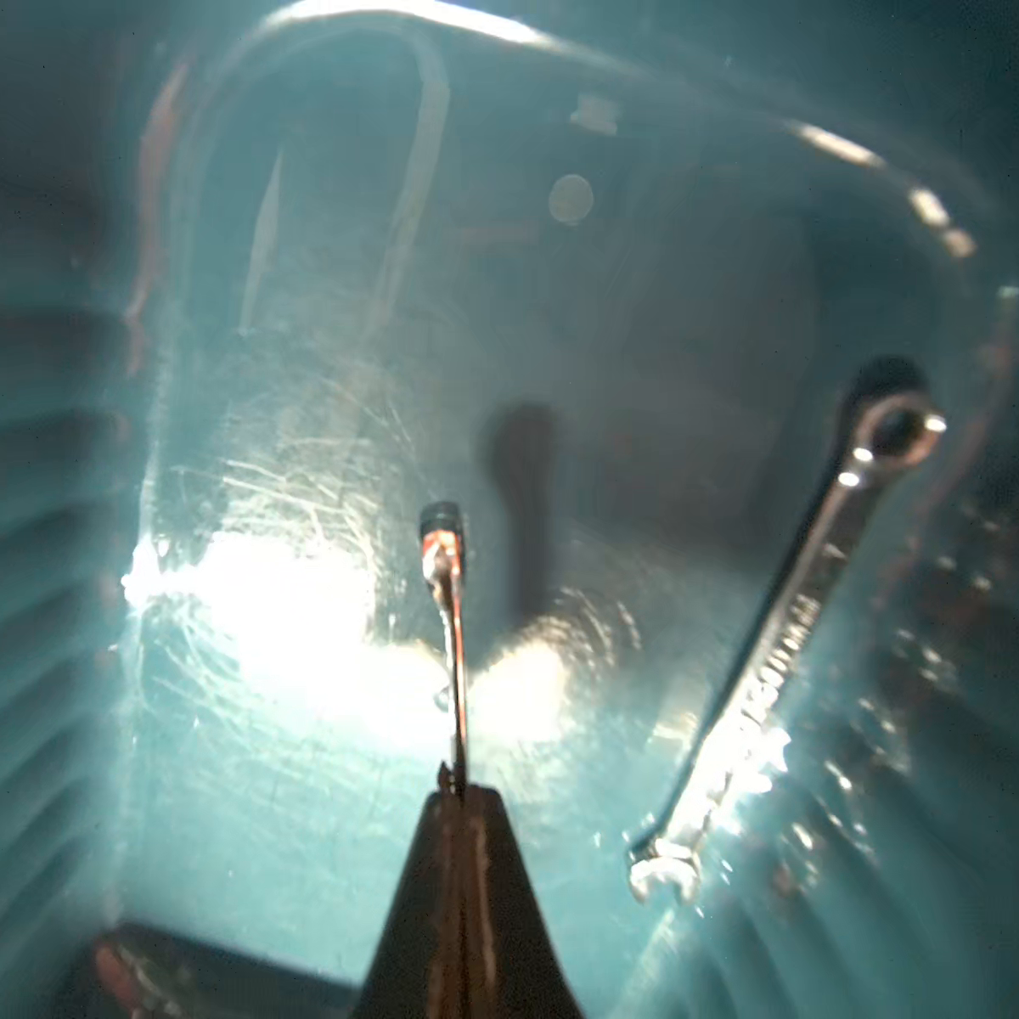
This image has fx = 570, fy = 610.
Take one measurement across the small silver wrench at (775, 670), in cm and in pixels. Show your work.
Physical size ≈ 10.6 cm
Edge pixels: (666, 883), (920, 391)
Apparent size = √((920 − 666)² + (883 − 391)²) = 554 px
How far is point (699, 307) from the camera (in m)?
0.093
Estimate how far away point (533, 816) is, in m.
0.127
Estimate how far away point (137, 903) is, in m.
0.136
